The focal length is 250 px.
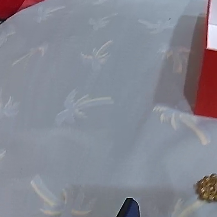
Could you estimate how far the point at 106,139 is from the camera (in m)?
0.193

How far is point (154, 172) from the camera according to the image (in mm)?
166

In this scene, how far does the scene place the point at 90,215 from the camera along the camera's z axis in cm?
15.2

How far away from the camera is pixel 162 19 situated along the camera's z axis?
329 millimetres

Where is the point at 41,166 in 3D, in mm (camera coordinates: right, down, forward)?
(-53, 41, 184)

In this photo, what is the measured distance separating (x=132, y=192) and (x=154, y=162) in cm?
2.7

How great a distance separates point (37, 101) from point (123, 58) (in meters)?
0.100

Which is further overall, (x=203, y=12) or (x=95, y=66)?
(x=203, y=12)

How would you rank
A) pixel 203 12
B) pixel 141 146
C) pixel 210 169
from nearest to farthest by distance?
pixel 210 169 → pixel 141 146 → pixel 203 12

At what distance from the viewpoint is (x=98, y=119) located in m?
0.209

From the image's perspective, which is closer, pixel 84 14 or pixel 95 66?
pixel 95 66

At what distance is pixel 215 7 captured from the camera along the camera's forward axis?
0.960 ft

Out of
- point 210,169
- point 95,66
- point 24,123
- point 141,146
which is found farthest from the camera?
point 95,66

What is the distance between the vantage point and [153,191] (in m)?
0.156

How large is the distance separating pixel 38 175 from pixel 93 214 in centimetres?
5.4

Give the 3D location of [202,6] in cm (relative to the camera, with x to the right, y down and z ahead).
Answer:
(13.1, -15.7, 34.1)

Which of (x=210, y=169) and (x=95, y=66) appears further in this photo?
(x=95, y=66)

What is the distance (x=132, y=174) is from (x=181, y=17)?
248 mm

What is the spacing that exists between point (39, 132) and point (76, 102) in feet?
0.139

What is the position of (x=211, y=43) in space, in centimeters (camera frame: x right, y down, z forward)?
(11.8, -8.0, 27.5)

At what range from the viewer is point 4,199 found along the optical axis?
168 millimetres

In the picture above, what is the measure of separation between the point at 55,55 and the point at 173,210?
219 mm

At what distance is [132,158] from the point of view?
17.7 centimetres
